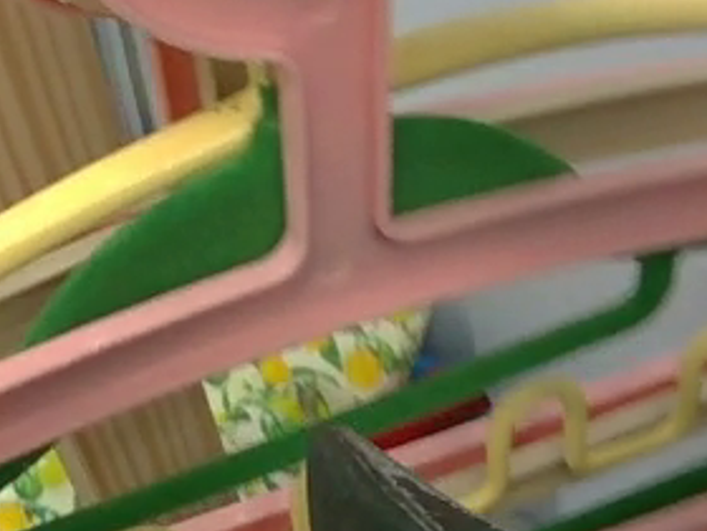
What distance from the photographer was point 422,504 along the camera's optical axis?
115 millimetres

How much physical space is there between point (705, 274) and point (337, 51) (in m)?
0.428

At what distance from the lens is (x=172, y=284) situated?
0.172m

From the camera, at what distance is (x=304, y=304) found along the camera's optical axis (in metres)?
0.177

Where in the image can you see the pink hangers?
[536,218]

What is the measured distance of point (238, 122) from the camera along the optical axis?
6.63 inches

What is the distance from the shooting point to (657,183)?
0.199 metres

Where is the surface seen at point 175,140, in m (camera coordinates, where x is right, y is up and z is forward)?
(-0.028, 0.019, 0.169)

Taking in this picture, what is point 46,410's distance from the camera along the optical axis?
16.6 centimetres

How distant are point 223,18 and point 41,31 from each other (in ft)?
0.291

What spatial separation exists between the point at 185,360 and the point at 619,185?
77mm

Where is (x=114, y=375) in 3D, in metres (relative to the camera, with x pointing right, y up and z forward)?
(-0.037, -0.017, 0.168)

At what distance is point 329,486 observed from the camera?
13.7 centimetres

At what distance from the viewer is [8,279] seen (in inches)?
6.65
